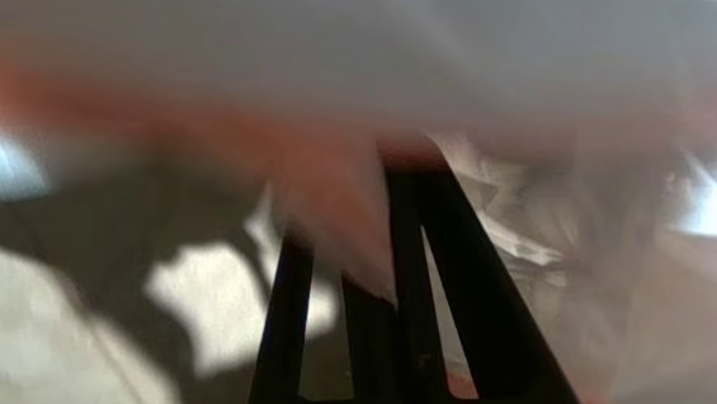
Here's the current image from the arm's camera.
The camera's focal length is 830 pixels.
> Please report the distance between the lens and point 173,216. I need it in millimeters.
Close to 421 millimeters.
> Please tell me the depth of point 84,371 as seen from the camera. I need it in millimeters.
Roughly 452 millimeters from the viewpoint.
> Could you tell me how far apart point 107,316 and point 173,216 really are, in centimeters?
It's about 7 centimeters.
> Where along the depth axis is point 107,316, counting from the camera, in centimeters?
About 44 centimeters from the camera.
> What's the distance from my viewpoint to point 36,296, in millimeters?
About 432 millimeters.
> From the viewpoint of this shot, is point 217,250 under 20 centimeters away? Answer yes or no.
No.
